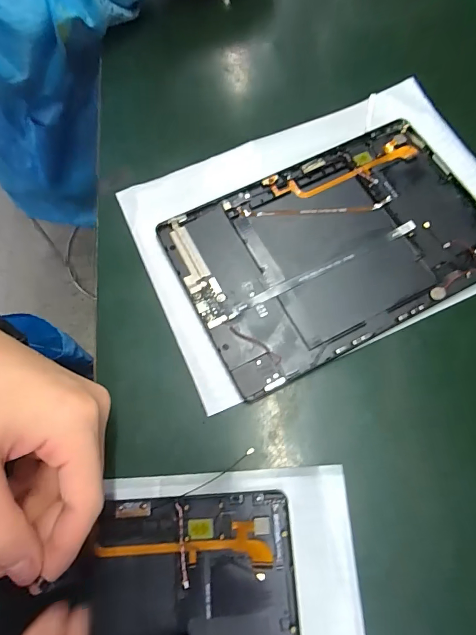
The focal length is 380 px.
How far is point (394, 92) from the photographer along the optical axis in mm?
349

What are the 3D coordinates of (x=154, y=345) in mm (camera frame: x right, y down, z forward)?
(-60, 21, 272)

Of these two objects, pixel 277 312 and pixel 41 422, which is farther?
pixel 277 312

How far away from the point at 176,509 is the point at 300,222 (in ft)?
0.74

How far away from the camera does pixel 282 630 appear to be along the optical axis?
0.20m

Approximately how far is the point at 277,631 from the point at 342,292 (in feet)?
0.70

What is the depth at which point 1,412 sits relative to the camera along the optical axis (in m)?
0.16

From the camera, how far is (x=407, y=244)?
29.4 cm

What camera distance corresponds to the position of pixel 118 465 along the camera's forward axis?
0.793ft

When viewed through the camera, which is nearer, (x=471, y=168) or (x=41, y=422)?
(x=41, y=422)

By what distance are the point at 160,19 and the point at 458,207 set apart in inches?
13.96

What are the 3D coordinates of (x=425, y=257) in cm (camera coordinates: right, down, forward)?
(14.4, -4.6, 29.0)

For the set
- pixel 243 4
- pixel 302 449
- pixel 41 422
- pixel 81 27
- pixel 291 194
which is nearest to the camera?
pixel 41 422

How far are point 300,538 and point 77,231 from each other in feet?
3.72

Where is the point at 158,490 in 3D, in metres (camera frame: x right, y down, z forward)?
(-0.050, 0.109, 0.235)

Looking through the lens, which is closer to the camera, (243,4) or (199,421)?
(199,421)

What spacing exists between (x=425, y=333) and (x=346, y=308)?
2.30 inches

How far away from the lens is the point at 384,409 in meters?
0.26

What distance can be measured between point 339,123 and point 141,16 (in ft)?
0.80

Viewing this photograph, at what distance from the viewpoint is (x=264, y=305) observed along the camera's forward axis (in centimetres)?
27.8

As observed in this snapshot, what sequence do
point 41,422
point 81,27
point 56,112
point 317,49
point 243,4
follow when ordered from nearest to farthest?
1. point 41,422
2. point 81,27
3. point 243,4
4. point 56,112
5. point 317,49

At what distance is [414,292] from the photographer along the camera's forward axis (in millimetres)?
279

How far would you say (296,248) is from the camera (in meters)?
0.29
